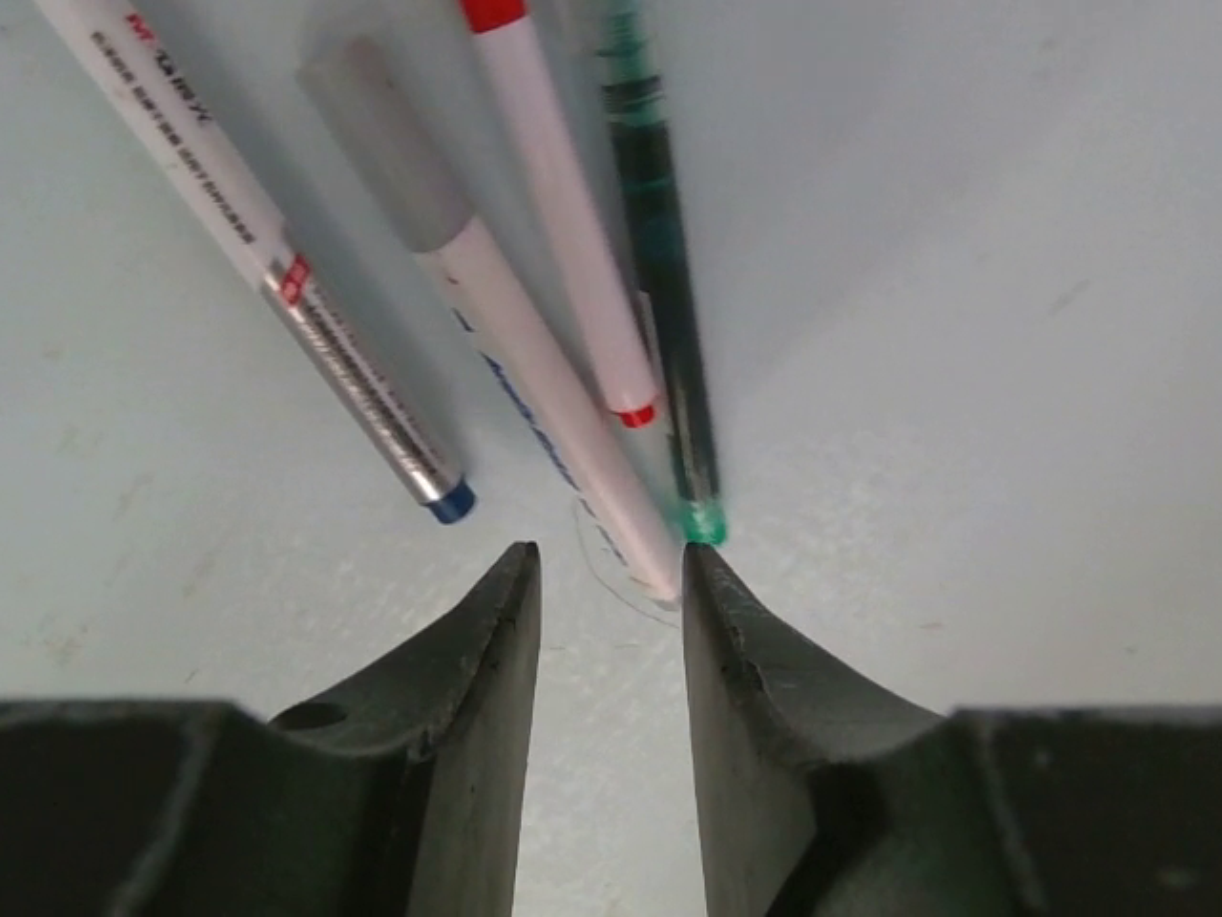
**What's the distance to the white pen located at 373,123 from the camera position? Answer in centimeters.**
Approx. 12.6 cm.

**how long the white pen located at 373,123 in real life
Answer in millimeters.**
Approx. 125 mm.

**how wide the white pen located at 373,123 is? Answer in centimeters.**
Approx. 1.3 cm.

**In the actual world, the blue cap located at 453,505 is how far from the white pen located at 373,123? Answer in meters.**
Approx. 0.067 m.

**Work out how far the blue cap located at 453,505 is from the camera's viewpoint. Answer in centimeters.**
Approx. 15.4 cm.

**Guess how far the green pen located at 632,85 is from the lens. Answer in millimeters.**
Approx. 126 mm.

